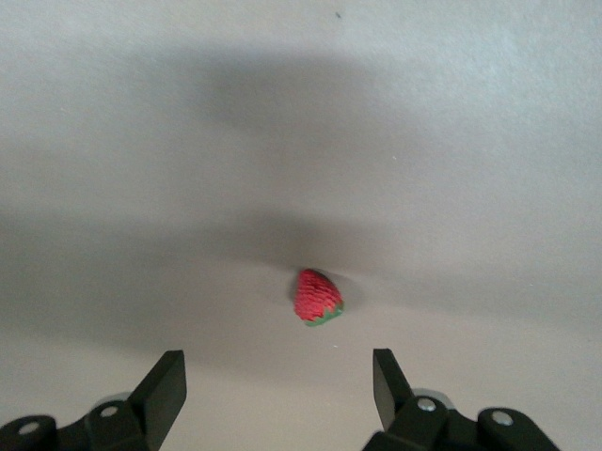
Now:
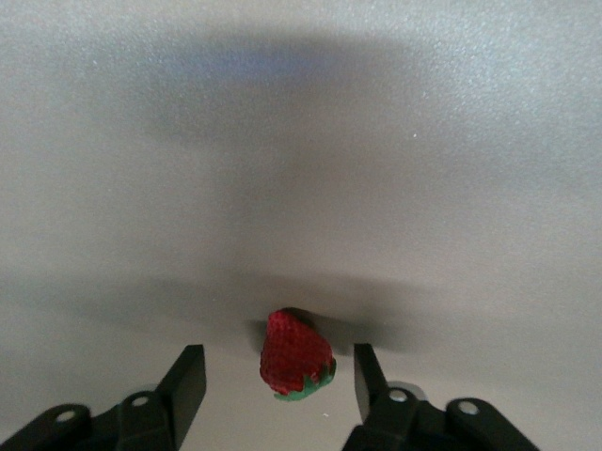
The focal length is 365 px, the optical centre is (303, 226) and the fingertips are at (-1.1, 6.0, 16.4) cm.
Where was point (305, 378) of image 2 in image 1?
[324, 306]
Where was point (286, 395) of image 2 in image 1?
[311, 320]
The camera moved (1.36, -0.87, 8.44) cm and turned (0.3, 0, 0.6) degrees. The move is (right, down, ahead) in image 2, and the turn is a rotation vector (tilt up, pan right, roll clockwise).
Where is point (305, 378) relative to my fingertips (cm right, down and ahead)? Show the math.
Match in image 1: (324, 306)
Lens distortion: small
Without the rotation = (324, 306) rotated by (-0.3, 0, -0.6) degrees = (325, 308)
Disparity in y = 308 - 378 = -70 px
Pixels from centre = 308 - 226 = 82 px
Depth = (focal length * move down - pixels from centre * move ahead) / disparity = (365 * (-0.87) - 82 * 8.44) / (-70) = (-317.55 - 692.08) / (-70) = -1009.63 / (-70) = 14.4 cm
Right of the camera = (x - centre x) * depth / focal length = (305 - 303) * 14.4 / 365 = 0.1 cm
Down from the camera = (y - centre y) * depth / focal length = (378 - 226) * 14.4 / 365 = 6.0 cm
Offset = (right, down, depth) - fingertips = (0.1, 6.0, 14.4) - (-1.1, 6.0, 16.4) = (1.2, 0.0, -2.0) cm
Would closing now pinch that exact spot? yes
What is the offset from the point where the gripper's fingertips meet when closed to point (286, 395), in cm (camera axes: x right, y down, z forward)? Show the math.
Match in image 1: (311, 320)
Lens distortion: small
Without the rotation = (311, 320) rotated by (-0.3, 0, -0.6) degrees = (312, 322)
Disparity in y = 322 - 395 = -73 px
Pixels from centre = 322 - 226 = 96 px
Depth = (focal length * move down - pixels from centre * move ahead) / disparity = (365 * (-0.87) - 96 * 8.44) / (-73) = (-317.55 - 810.24) / (-73) = -1127.79 / (-73) = 15.4 cm
Right of the camera = (x - centre x) * depth / focal length = (286 - 303) * 15.4 / 365 = -0.7 cm
Down from the camera = (y - centre y) * depth / focal length = (395 - 226) * 15.4 / 365 = 7.1 cm
Offset = (right, down, depth) - fingertips = (-0.7, 7.1, 15.4) - (-1.1, 6.0, 16.4) = (0.4, 1.1, -1.0) cm
Would closing now pinch that exact spot? maybe
